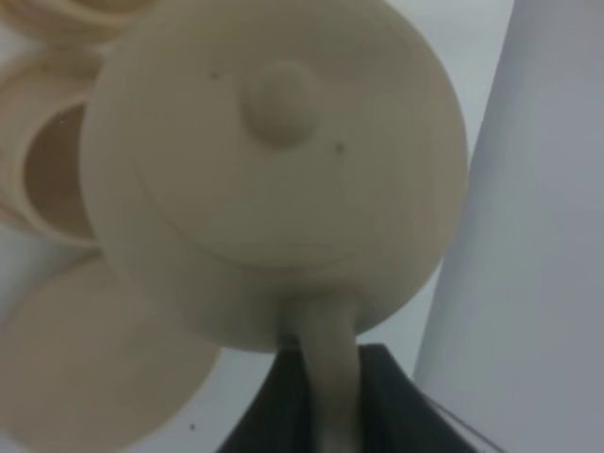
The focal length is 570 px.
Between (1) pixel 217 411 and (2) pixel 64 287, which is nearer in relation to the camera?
(2) pixel 64 287

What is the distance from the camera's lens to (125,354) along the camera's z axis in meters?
0.29

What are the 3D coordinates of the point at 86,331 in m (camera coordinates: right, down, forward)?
(-0.100, 0.048, 0.267)

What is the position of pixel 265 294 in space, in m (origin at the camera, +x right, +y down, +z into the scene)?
(-0.008, 0.014, 0.119)

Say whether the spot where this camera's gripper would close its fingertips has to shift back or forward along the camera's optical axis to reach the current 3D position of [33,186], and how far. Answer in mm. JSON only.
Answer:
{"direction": "forward", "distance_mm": 88}

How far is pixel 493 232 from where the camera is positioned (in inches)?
19.48

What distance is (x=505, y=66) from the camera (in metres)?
0.46

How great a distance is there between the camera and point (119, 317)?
278mm

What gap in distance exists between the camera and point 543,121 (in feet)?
1.47

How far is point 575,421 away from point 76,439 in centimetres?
37.5

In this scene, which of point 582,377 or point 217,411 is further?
point 582,377

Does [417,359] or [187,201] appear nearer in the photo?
[187,201]

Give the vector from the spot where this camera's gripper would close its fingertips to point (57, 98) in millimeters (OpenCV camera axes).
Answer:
(-85, -73, 73)

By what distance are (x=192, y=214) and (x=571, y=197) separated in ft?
1.31

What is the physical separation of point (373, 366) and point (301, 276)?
0.02 metres

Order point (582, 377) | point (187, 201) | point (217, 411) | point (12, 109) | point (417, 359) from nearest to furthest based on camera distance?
point (187, 201)
point (12, 109)
point (217, 411)
point (582, 377)
point (417, 359)

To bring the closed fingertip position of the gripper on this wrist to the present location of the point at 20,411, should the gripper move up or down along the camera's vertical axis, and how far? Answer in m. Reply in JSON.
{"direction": "down", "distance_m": 0.050}

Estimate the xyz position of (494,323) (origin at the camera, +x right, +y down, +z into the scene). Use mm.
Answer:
(166, 83, 503)

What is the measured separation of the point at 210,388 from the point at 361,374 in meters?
0.25

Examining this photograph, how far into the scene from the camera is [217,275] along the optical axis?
0.12 m

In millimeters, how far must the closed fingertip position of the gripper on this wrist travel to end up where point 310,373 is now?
20

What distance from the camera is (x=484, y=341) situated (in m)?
0.51

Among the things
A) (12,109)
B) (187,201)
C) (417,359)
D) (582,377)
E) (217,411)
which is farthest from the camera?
(417,359)

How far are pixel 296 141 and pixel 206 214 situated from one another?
2.4 cm

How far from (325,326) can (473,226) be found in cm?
42.7

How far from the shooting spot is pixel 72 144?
8.50 inches

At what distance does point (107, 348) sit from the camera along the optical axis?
0.28 m
